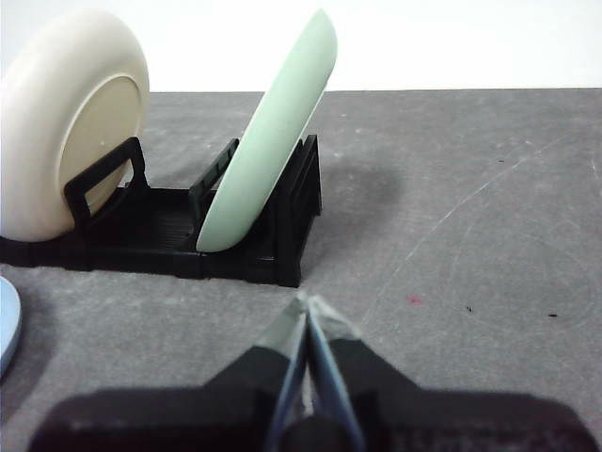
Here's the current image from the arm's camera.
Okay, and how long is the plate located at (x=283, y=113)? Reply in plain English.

I make the plate located at (x=283, y=113) about 17.0 cm.

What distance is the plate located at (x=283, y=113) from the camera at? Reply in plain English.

Looks like 23.9 cm.

